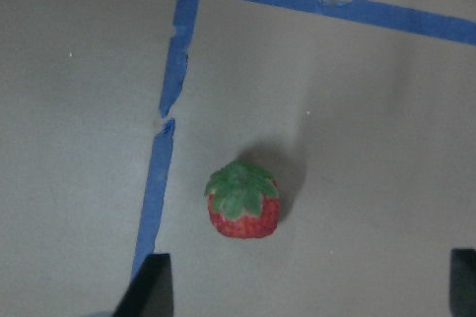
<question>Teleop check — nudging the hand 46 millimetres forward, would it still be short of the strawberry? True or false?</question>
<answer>false</answer>
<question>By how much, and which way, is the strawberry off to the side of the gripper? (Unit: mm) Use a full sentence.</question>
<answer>The sideways correction needed to align the end effector with the strawberry is 25 millimetres left.</answer>
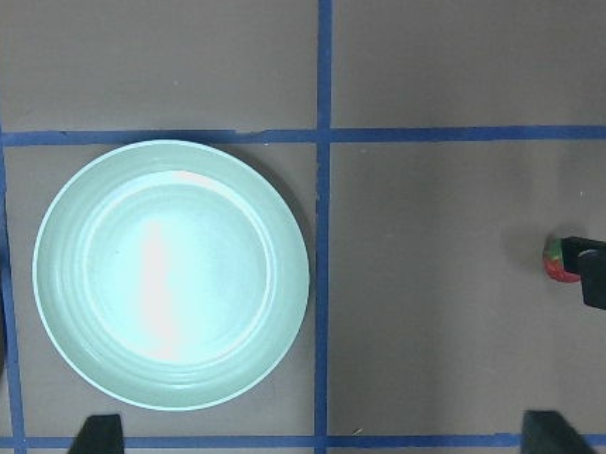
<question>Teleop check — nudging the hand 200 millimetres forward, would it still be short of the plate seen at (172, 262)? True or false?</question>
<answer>true</answer>
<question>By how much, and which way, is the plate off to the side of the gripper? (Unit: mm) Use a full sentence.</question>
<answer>The sideways correction needed to align the end effector with the plate is 94 millimetres left.</answer>
